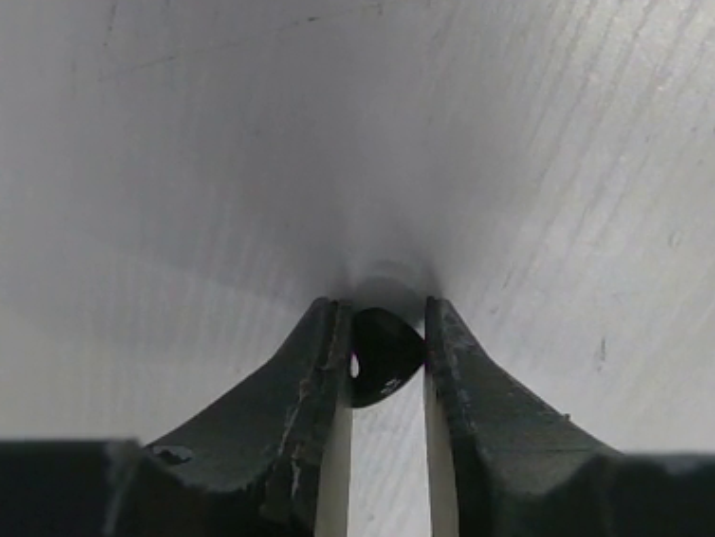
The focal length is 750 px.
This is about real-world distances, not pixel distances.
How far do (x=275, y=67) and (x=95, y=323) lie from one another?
7.0cm

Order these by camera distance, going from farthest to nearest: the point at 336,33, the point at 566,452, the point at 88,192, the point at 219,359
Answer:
the point at 219,359, the point at 88,192, the point at 336,33, the point at 566,452

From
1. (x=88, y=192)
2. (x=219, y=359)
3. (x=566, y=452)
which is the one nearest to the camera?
(x=566, y=452)

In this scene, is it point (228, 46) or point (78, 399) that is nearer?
point (228, 46)

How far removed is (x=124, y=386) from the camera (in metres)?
0.168

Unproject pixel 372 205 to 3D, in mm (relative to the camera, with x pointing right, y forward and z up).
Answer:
(3, 137, 12)

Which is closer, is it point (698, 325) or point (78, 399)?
point (698, 325)

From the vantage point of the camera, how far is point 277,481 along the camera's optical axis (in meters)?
0.063

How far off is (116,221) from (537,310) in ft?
0.275

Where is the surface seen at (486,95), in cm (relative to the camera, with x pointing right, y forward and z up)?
(2.2, 12.3, 2.9)

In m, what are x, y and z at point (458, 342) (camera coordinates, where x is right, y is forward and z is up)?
(0.016, 0.115, -0.011)

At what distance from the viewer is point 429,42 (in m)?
0.118

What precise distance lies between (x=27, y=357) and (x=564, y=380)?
0.381ft

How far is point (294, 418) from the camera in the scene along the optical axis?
0.284 ft

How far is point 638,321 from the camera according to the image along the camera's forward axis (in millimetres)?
149

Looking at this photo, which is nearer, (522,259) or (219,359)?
(522,259)

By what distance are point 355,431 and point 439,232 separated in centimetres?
5.7

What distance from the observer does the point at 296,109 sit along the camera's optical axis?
126 millimetres

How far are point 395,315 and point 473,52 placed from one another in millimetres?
56

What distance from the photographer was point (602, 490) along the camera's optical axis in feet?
0.106

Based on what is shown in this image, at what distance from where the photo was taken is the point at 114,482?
1.33 inches

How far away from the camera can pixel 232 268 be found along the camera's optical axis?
147 millimetres
